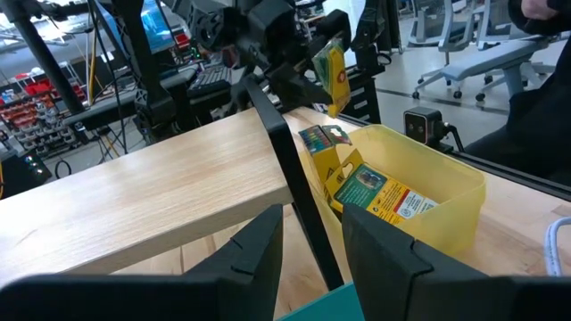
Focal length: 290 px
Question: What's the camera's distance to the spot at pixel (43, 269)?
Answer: ~0.174 m.

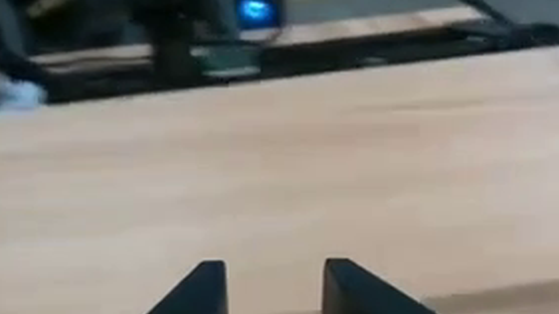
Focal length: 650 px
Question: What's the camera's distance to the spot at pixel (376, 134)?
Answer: ~0.336 m.

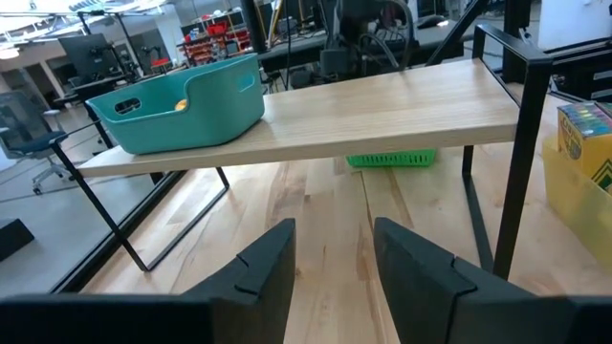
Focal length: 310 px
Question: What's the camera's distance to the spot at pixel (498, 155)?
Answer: ~0.424 m.

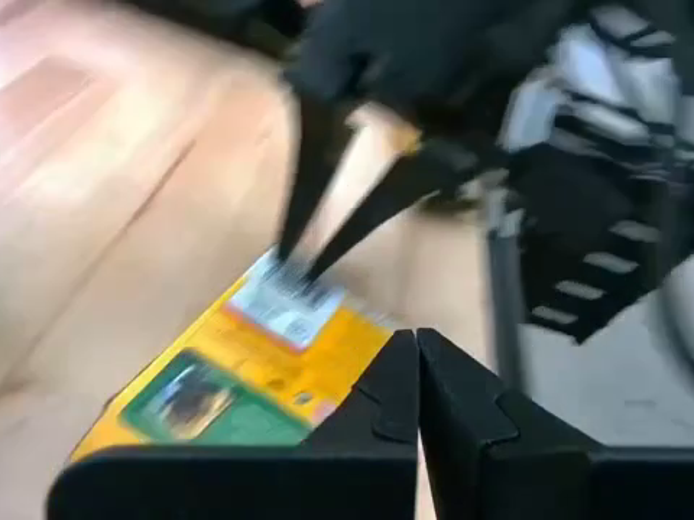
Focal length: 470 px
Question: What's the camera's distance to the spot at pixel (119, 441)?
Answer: ~0.156 m.

